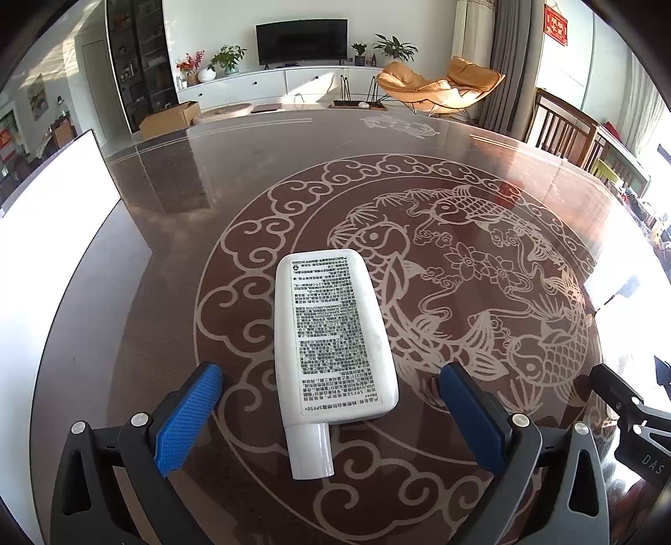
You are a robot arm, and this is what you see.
Depth reading at the white tube at (331, 335) in centimeters? Just the number. Answer: 11.0
Depth reading at pixel (490, 217) in centimeters? Just the number. Answer: 18.7
Depth reading at pixel (336, 240) in centimeters? Just the number. Answer: 16.6
Depth reading at pixel (270, 104) in centimeters? Just the number. Answer: 208.1
Depth reading at pixel (279, 467) in centimeters? Just the number. Answer: 9.0
Depth reading at pixel (389, 176) in centimeters? Just the number. Answer: 21.6
